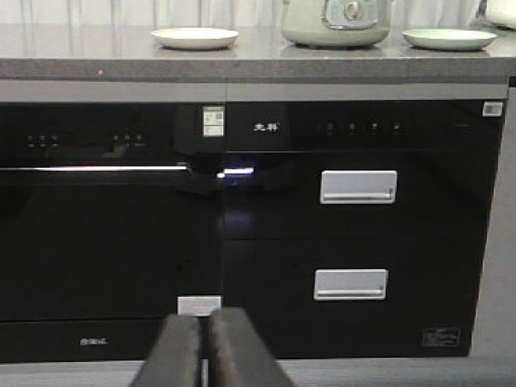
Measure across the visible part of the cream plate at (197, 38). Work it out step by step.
Physical size ~ 17.8 cm
Edge pixels: (154, 38), (236, 38)
Size in pixels = 236 - 154 = 82 px
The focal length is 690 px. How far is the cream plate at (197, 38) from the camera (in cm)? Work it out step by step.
Distance = focal length * physical size / size in pixels = 690 * 17.8 / 82 = 149.8 cm
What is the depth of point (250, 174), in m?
1.474
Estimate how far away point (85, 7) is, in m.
1.954
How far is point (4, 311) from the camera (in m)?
1.550
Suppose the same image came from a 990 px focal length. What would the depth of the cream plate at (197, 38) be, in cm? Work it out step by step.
Distance = focal length * physical size / size in pixels = 990 * 17.8 / 82 = 214.9 cm
